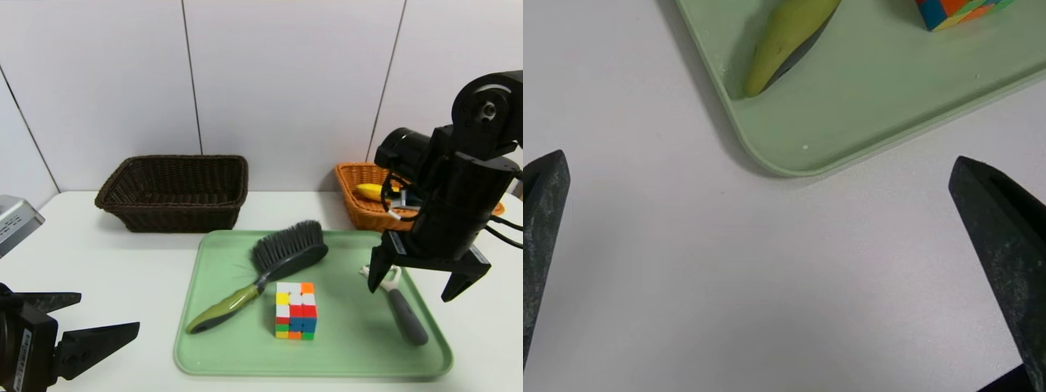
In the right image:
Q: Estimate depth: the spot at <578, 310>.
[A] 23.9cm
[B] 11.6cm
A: [A] 23.9cm
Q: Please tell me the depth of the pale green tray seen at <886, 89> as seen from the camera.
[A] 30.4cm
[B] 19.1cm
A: [A] 30.4cm
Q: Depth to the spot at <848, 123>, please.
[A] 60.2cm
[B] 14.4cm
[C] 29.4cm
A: [C] 29.4cm
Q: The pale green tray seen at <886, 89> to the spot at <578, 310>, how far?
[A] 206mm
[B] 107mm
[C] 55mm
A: [A] 206mm
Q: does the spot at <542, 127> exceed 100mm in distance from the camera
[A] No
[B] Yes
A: [B] Yes
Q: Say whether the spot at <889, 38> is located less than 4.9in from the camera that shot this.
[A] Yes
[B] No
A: [B] No
